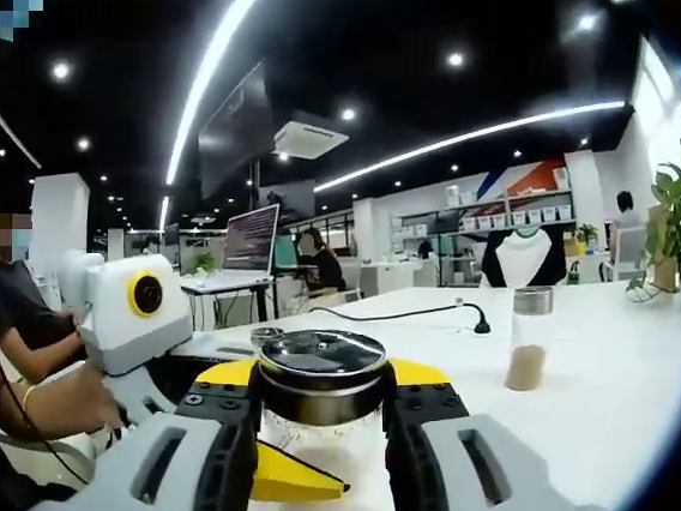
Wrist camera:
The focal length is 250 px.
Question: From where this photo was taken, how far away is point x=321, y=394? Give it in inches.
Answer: 3.4

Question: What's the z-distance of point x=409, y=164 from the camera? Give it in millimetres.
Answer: 5025

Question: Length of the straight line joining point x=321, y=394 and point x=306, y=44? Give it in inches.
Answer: 102.0

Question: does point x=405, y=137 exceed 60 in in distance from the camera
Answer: yes

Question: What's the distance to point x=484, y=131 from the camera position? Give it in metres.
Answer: 2.937

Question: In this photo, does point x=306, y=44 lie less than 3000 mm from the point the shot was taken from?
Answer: yes

